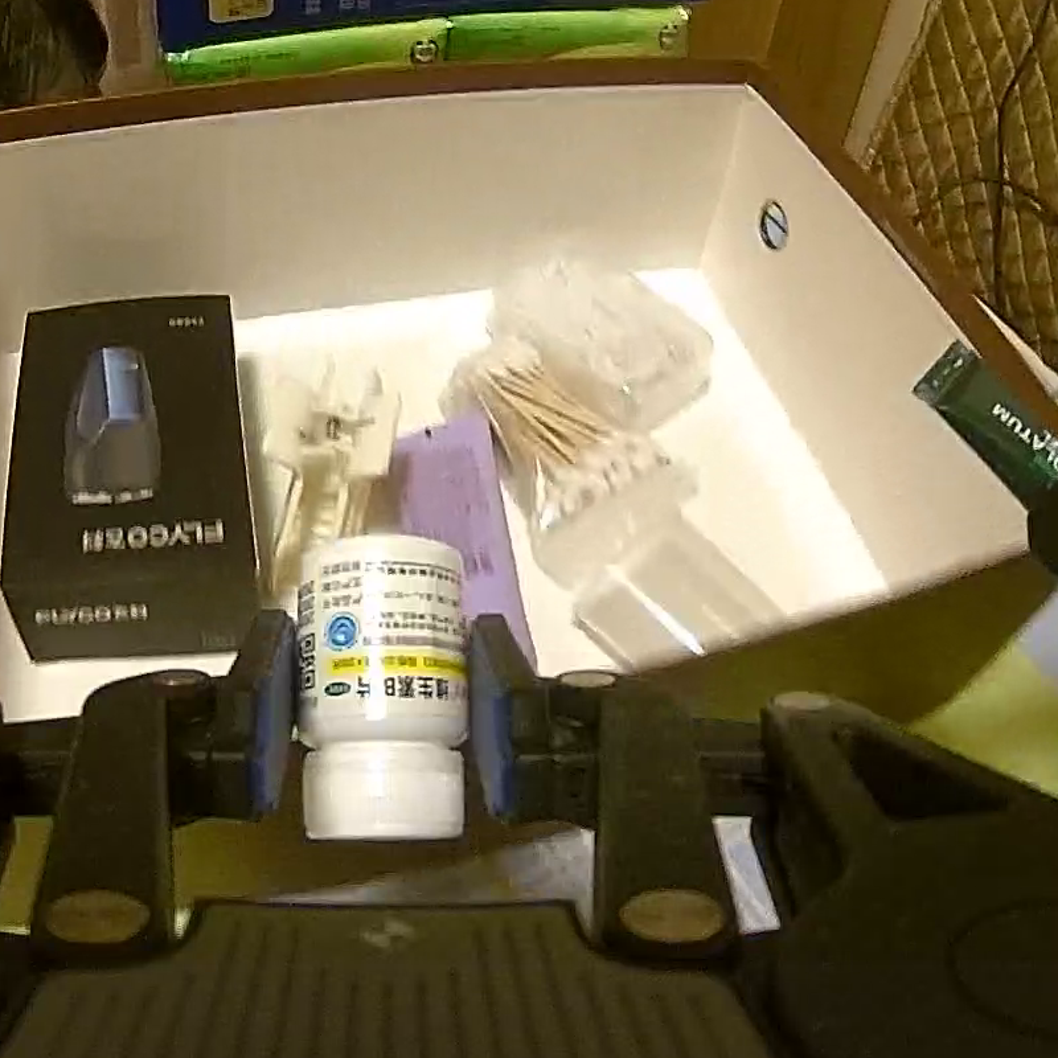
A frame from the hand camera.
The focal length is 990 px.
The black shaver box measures 3 inches across.
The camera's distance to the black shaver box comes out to 12 inches.
